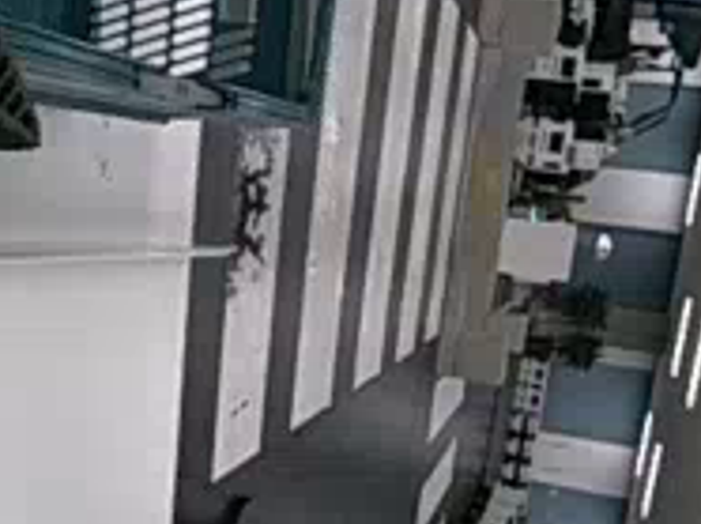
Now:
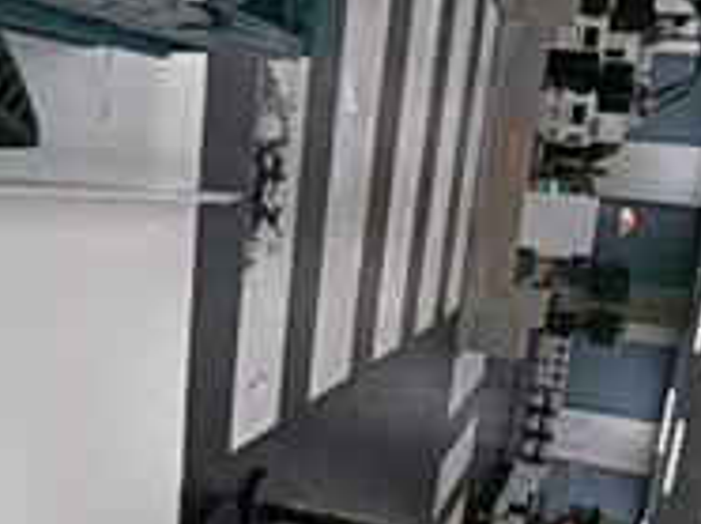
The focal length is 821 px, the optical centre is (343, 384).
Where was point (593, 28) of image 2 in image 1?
[570, 58]
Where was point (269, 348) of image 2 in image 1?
[252, 377]
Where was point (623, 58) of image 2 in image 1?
[600, 87]
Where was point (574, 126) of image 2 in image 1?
[552, 153]
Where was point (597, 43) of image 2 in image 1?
[574, 73]
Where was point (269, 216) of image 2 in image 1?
[252, 246]
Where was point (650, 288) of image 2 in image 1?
[627, 312]
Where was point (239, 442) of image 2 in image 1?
[221, 471]
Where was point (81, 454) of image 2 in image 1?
[74, 516]
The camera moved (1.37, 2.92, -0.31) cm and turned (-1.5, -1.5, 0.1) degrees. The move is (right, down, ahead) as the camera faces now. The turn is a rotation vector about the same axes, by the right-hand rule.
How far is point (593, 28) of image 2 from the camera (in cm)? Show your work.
Same point in image 1: (570, 58)
Lens distortion: small
Corrected for the turn = (570, 58) rotated by (1.5, 1.5, -0.1) degrees = (595, 30)
Disparity in x = 595 - 593 = 2 px, too small to triangulate
Depth ~ 830.8 cm
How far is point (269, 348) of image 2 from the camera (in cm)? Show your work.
Same point in image 1: (252, 377)
Lens distortion: small
Corrected for the turn = (252, 377) rotated by (1.5, 1.5, -0.1) degrees = (274, 356)
Disparity in y = 356 - 348 = 8 px, too small to triangulate
Depth ~ 293.9 cm
